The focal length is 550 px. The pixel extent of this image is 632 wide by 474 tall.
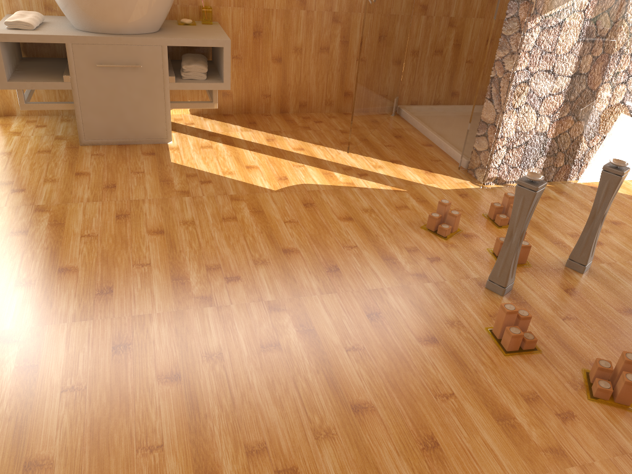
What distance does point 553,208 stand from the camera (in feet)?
9.10

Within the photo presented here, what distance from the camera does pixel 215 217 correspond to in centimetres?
240

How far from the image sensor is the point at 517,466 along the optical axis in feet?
4.66

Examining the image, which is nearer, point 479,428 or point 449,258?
point 479,428

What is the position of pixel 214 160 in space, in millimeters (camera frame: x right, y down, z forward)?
(-543, -408, 2928)

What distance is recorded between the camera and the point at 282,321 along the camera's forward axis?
184cm

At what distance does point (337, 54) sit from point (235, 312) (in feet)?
7.59

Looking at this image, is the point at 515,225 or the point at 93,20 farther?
the point at 93,20

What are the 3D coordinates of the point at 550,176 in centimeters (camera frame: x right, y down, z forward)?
(129, -33, 301)

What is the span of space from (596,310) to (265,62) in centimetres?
243

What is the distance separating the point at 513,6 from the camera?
256cm

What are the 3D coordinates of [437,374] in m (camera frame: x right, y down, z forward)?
(0.37, 0.42, 1.68)

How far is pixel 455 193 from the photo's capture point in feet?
9.30

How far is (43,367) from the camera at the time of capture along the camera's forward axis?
5.16 ft

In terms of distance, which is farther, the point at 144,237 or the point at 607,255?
the point at 607,255

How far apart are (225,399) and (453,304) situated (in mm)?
915

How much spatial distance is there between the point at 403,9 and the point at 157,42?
1.51 m

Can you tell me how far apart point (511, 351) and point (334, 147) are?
5.84 ft

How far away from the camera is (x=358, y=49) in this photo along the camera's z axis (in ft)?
11.9

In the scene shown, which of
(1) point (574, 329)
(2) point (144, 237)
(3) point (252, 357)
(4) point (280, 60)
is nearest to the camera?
(3) point (252, 357)

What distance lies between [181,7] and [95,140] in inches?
37.2

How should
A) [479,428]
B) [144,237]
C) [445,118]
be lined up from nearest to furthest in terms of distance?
[479,428]
[144,237]
[445,118]

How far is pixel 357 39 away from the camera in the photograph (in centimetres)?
359
